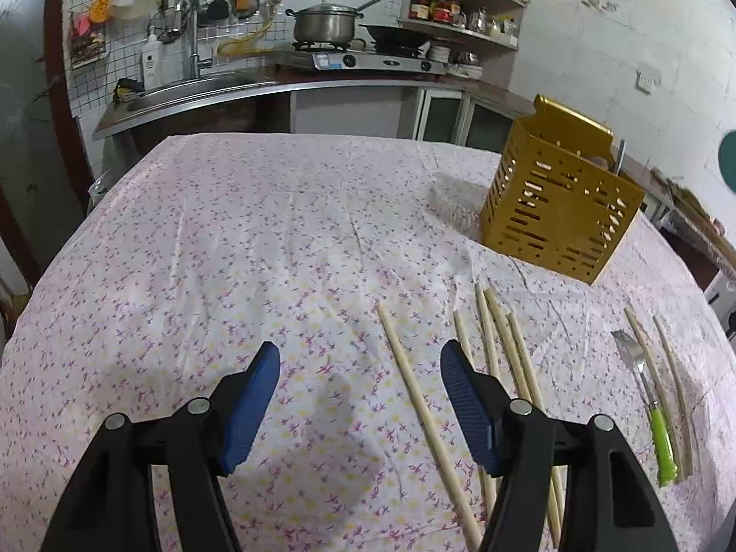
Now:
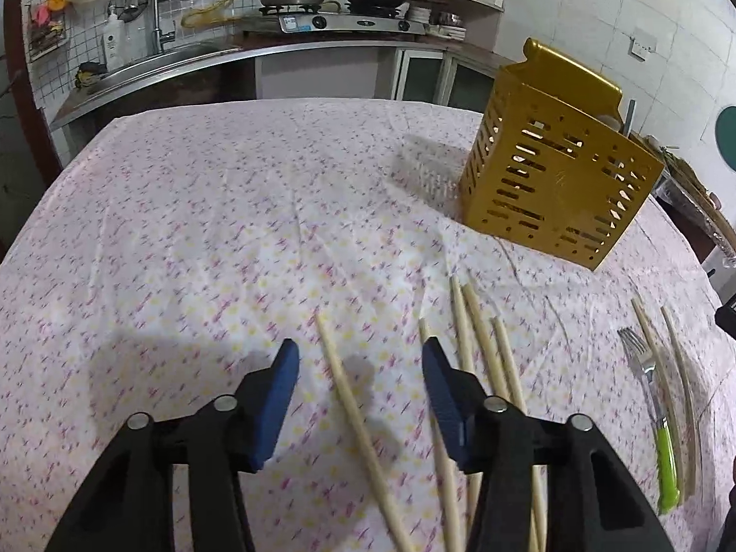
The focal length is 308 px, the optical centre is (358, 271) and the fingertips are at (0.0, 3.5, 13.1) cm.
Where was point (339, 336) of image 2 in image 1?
[395, 320]
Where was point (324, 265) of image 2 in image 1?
[381, 270]
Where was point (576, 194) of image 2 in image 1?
[573, 220]
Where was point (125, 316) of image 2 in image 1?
[214, 300]
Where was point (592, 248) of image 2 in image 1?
[589, 265]
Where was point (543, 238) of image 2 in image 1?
[547, 256]
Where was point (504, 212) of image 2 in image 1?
[516, 235]
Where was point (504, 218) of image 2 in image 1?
[516, 241]
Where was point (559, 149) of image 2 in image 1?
[559, 185]
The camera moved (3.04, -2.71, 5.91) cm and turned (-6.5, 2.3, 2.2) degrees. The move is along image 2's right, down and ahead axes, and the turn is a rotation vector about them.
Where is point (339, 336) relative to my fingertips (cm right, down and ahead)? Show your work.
In image 1: (395, 320)
Lens distortion: small
Corrected for the turn = (395, 320) rotated by (6.5, -2.3, -2.2) degrees = (383, 283)
Shift in y = 283 - 336 = -53 px
Pixels from centre = 283 - 271 = 12 px
Depth = (focal length * move down - pixels from centre * move ahead) / shift = (308 * (-2.71) - 12 * 5.91) / (-53) = (-834.68 - 70.92) / (-53) = -905.6 / (-53) = 17.1 cm
Right of the camera = (x - centre x) * depth / focal length = (339 - 358) * 17.1 / 308 = -1.1 cm
Down from the camera = (y - centre y) * depth / focal length = (336 - 271) * 17.1 / 308 = 3.6 cm
Offset = (right, down, depth) - fingertips = (-1.1, 3.6, 17.1) - (0.0, 3.5, 13.1) = (-1.1, 0.1, 4.0) cm
Would closing now pinch that exact spot? no
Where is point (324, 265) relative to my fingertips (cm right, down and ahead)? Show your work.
In image 1: (381, 270)
Lens distortion: small
Corrected for the turn = (381, 270) rotated by (6.5, -2.3, -2.2) degrees = (368, 234)
Shift in x = 368 - 324 = 44 px
Pixels from centre = 368 - 358 = 10 px
Depth = (focal length * move right - pixels from centre * move ahead) / shift = (308 * 3.04 - 10 * 5.91) / 44 = (936.32 - 59.1) / 44 = 877.22 / 44 = 19.9 cm
Right of the camera = (x - centre x) * depth / focal length = (324 - 358) * 19.9 / 308 = -2.2 cm
Down from the camera = (y - centre y) * depth / focal length = (265 - 271) * 19.9 / 308 = -0.4 cm
Offset = (right, down, depth) - fingertips = (-2.2, -0.4, 19.9) - (0.0, 3.5, 13.1) = (-2.2, -3.9, 6.8) cm
Would closing now pinch that exact spot? no
